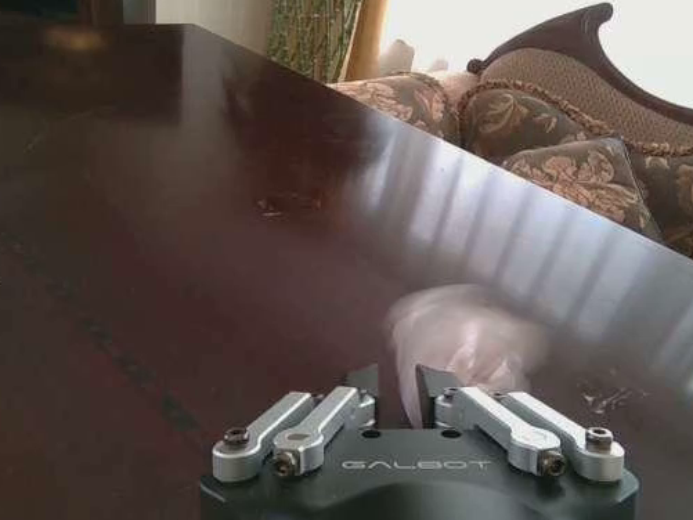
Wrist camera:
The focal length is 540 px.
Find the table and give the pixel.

(144,228)

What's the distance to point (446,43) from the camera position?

243.9 centimeters

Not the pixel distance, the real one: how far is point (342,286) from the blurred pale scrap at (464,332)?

7.0 centimeters

